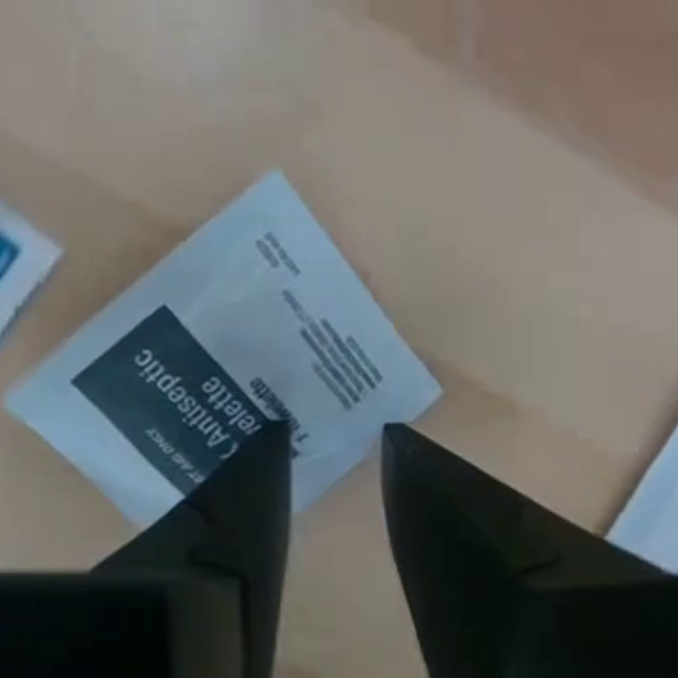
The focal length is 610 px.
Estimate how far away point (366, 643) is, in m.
0.10
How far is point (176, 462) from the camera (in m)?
0.09
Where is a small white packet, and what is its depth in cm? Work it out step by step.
Position in the image: (245, 338)
Opposite edges: (102, 488), (359, 281)
Apparent size = √((359 − 102)² + (488 − 281)²) = 330 px
Real size ≈ 4.8 cm
Depth = focal length × real size ÷ apparent size = 610 × 4.8 ÷ 330 = 8.9 cm
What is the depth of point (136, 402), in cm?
8.8
